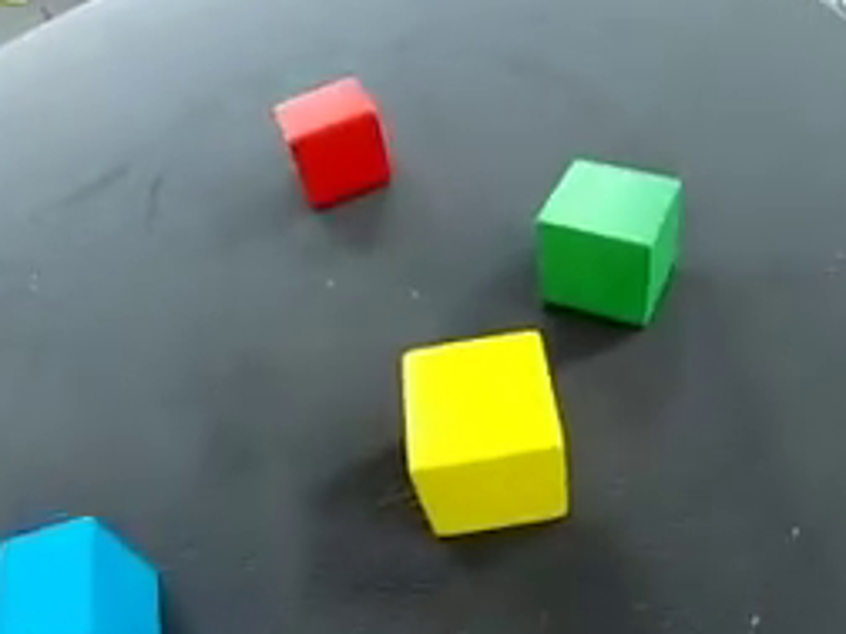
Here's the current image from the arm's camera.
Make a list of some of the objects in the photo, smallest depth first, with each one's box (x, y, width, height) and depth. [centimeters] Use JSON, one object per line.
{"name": "yellow cube", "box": [403, 332, 164, 205], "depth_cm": 13.8}
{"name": "green cube", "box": [537, 161, 145, 164], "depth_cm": 16.6}
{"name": "red cube", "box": [275, 77, 114, 131], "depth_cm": 20.8}

